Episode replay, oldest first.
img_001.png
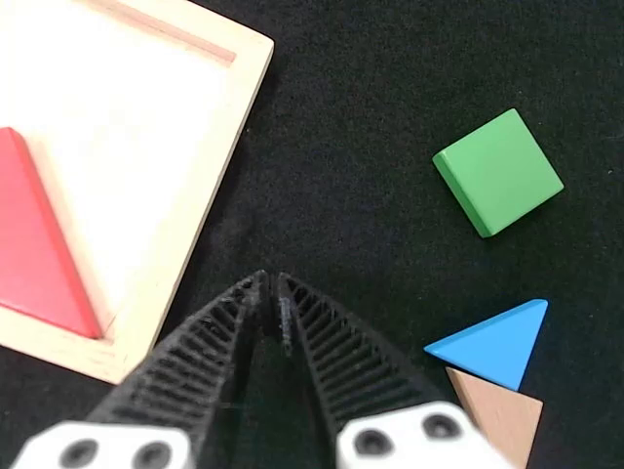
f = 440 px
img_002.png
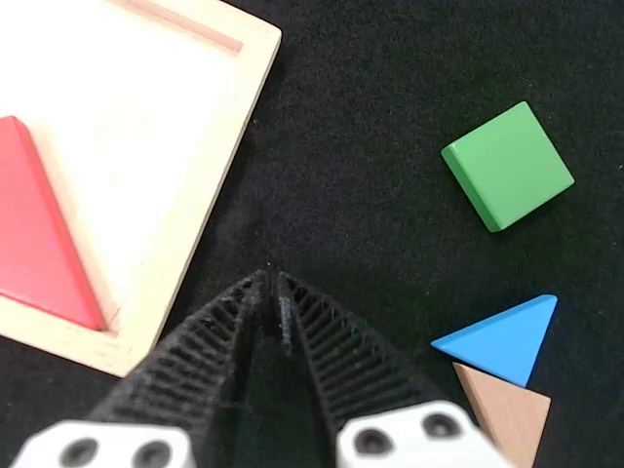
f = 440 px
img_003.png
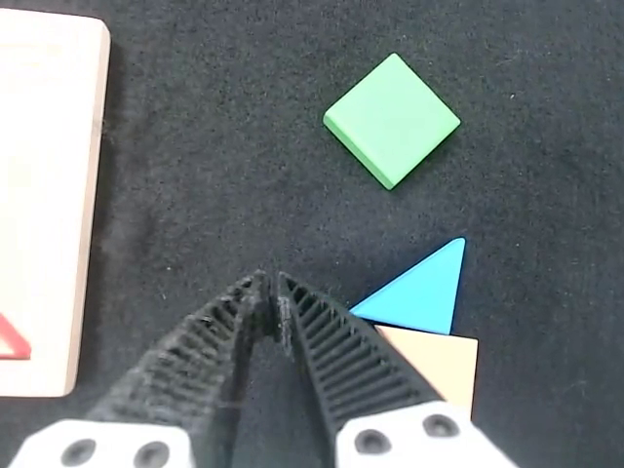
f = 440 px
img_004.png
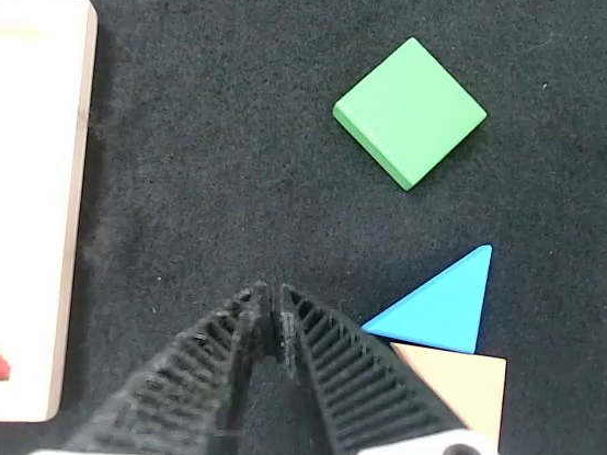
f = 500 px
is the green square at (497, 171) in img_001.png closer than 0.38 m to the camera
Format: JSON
{"result": true}

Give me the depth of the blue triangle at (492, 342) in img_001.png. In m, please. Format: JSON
{"result_m": 0.155}

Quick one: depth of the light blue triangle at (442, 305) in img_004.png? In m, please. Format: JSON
{"result_m": 0.150}

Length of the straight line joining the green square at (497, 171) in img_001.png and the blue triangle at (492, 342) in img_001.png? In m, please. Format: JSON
{"result_m": 0.061}

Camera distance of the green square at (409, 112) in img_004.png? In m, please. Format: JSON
{"result_m": 0.158}

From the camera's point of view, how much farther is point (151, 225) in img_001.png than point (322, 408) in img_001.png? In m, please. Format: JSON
{"result_m": 0.061}

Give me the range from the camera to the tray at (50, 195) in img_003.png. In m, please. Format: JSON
{"result_m": 0.147}

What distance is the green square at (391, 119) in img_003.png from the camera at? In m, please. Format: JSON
{"result_m": 0.158}

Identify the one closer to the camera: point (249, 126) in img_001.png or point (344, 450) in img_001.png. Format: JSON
{"result": "point (344, 450) in img_001.png"}

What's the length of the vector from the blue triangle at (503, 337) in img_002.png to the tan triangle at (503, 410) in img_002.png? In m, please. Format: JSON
{"result_m": 0.024}

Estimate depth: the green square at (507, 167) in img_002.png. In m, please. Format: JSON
{"result_m": 0.160}

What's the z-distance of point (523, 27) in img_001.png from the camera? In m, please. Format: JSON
{"result_m": 0.184}

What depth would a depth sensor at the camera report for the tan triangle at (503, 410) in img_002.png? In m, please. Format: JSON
{"result_m": 0.149}

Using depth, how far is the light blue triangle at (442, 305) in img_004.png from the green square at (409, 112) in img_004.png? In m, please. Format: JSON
{"result_m": 0.061}

